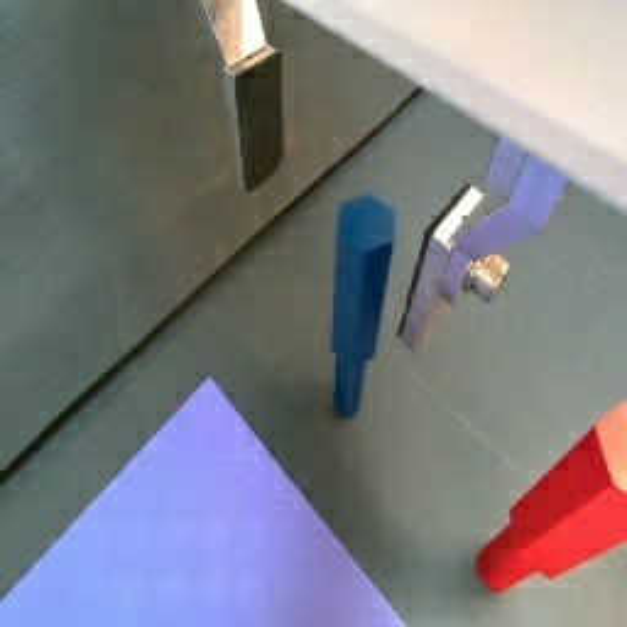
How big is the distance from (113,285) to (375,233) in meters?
0.158

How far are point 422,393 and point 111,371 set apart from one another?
181 mm

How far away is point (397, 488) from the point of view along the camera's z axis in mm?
191

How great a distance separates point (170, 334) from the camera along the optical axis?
0.237 meters

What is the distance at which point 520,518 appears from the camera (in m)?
0.133

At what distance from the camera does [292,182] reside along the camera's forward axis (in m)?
0.278

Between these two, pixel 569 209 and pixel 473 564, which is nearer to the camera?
pixel 473 564

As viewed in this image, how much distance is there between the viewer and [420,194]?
0.960 ft

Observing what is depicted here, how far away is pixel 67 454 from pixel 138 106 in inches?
5.95

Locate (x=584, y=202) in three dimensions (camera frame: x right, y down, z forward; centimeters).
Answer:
(20.9, -6.5, 28.6)

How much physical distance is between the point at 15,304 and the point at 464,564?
0.238m

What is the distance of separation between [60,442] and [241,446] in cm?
12.6

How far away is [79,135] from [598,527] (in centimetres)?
25.5

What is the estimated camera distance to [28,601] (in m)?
0.123

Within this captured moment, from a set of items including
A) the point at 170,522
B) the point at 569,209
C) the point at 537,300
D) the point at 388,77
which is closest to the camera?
the point at 170,522

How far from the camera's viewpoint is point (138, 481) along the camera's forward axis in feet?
0.458

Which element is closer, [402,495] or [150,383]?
[402,495]

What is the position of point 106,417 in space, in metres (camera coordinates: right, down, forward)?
(-0.111, 0.042, 0.212)

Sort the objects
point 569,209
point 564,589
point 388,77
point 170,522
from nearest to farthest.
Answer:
point 170,522, point 564,589, point 569,209, point 388,77

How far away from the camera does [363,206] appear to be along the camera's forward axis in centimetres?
13.7

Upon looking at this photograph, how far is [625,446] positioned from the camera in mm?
95

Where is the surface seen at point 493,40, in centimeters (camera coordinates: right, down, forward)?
(3.1, -3.4, 6.3)

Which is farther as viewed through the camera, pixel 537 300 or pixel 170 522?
pixel 537 300
